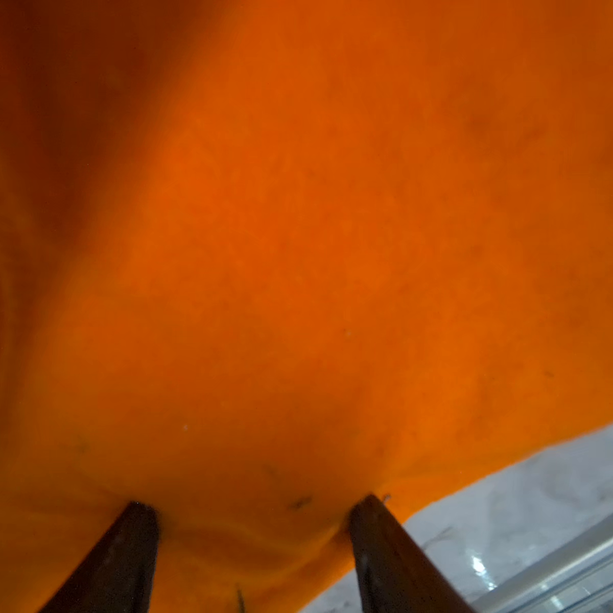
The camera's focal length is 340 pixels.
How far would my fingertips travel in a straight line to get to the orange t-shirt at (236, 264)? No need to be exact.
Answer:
68 mm
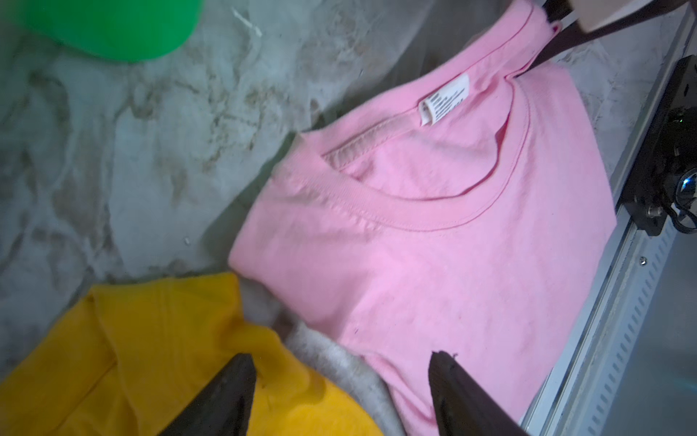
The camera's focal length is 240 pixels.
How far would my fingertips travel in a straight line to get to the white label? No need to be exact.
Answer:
140 mm
